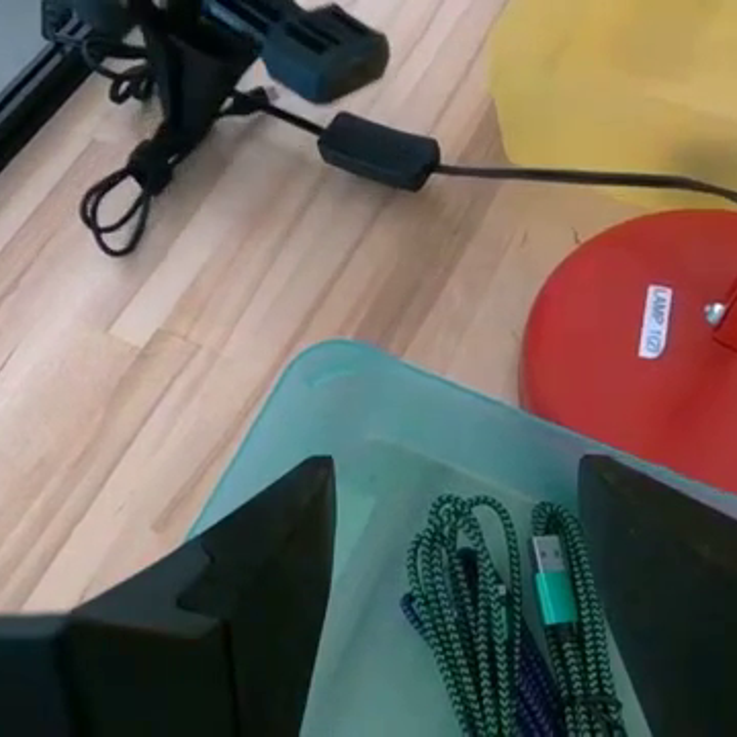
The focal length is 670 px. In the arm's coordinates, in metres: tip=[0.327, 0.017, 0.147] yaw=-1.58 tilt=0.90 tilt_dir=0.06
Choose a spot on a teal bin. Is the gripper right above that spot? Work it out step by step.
Teal bin: pixel (422, 441)
Spot straight below the gripper: (471, 634)
Gap right in the picture ~ -0.016 m
Gap up in the picture ~ 0.078 m
Picture right, in the arm's axes = (cos(yaw), sin(yaw)) = (cos(-1.58), sin(-1.58)) = (-0.009, -1.000)
Picture up, in the arm's axes = (-sin(yaw), cos(yaw)) = (1.000, -0.009)
Move = gap right * picture right + gap up * picture up = -0.016 * (-0.009, -1.000) + 0.078 * (1.000, -0.009) = (0.078, 0.015) m
Target = tip + move = (0.327, 0.017) + (0.078, 0.015) = (0.405, 0.032) m
Length of the move = sqrt(0.078**2 + 0.015**2) = 0.079 m
Lined up (within 0.02 m)? 0.079 >= 0.02, so no
